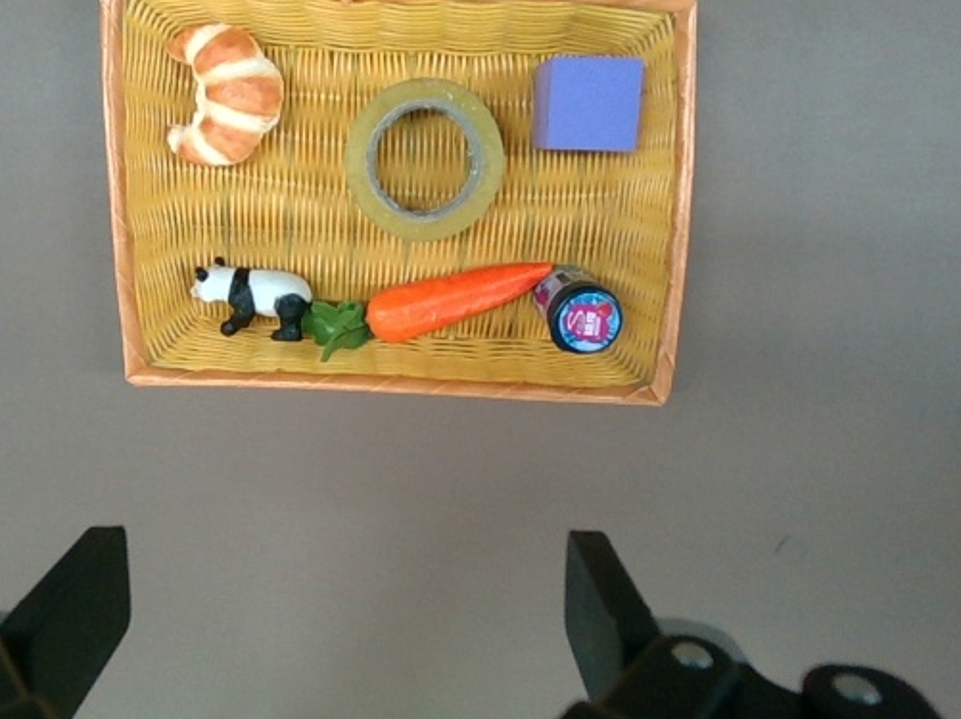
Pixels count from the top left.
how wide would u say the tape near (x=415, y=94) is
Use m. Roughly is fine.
I'd say 0.11 metres.

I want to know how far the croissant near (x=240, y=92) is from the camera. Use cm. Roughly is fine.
Depth: 51 centimetres.

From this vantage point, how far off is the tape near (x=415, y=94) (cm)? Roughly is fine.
Its depth is about 51 centimetres.

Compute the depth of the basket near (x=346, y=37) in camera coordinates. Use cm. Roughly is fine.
It's 54 centimetres away.

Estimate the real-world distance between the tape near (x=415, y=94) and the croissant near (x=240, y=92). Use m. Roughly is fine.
~0.12 metres

